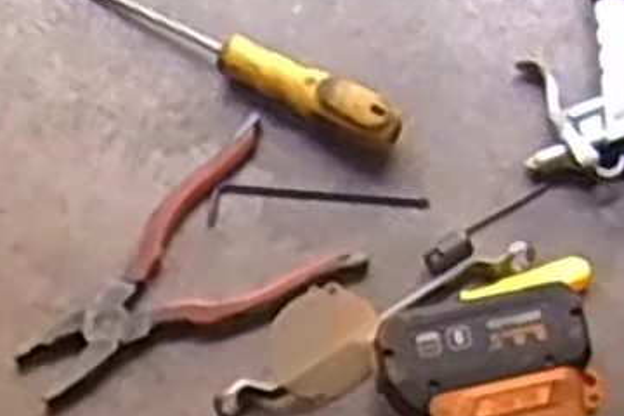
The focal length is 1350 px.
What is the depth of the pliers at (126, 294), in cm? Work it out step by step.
Edges: (16, 364), (367, 259)
Actual span across the line of sight: about 20.3 cm
Apparent span = sqrt((367 - 16)^2 + (364 - 259)^2) = 366 px
Depth = focal length * actual span / apparent span = 1350 * 20.3 / 366 = 74.9 cm
